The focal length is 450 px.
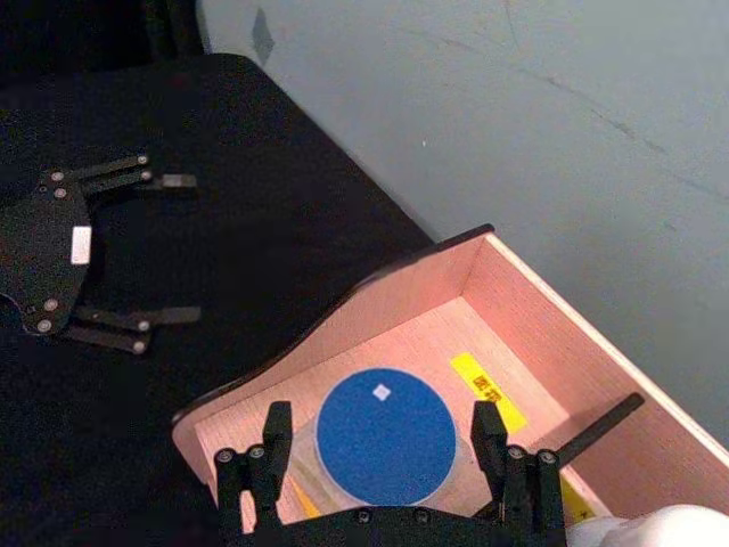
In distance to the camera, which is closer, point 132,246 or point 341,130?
point 132,246

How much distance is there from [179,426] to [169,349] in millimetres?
134

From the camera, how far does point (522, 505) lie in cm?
12.0

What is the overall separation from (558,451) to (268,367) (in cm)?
13.4

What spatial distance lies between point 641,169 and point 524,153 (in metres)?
0.082

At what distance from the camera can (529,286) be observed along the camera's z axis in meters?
0.228

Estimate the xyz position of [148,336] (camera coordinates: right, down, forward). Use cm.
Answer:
(-10.5, 3.1, 22.0)

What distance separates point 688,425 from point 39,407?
366 millimetres

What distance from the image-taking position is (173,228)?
16.37 inches

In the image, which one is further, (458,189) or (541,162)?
(458,189)

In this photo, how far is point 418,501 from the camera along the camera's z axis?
15.1 centimetres

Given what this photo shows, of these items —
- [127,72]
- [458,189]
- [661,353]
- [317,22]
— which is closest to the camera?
[661,353]

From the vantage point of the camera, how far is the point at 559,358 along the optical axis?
22.7cm

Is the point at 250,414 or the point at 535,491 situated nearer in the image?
the point at 535,491

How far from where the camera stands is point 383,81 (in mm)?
419

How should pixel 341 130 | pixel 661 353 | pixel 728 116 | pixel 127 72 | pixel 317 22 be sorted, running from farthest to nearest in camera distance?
pixel 127 72
pixel 341 130
pixel 317 22
pixel 661 353
pixel 728 116

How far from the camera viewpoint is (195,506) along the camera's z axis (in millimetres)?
267

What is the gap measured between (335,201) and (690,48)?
1.028 feet

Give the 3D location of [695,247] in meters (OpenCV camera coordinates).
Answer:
(0.182, -0.014, 0.242)

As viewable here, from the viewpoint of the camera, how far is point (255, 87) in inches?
23.73

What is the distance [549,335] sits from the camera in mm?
227

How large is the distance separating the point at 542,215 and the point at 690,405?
0.499ft

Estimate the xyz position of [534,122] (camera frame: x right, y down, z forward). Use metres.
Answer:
(0.115, -0.101, 0.297)
